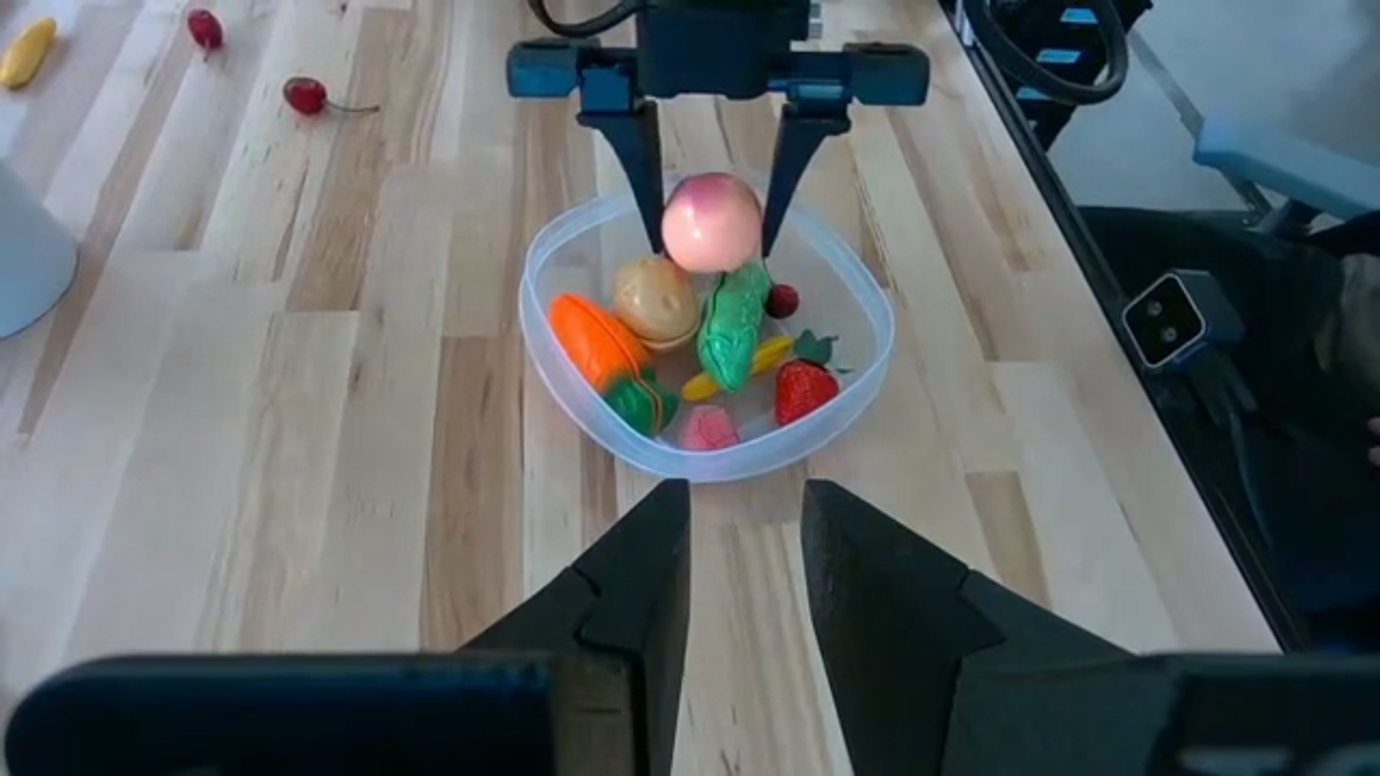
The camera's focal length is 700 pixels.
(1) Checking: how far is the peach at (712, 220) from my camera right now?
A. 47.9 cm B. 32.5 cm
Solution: B
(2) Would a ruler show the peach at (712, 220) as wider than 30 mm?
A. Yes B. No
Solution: A
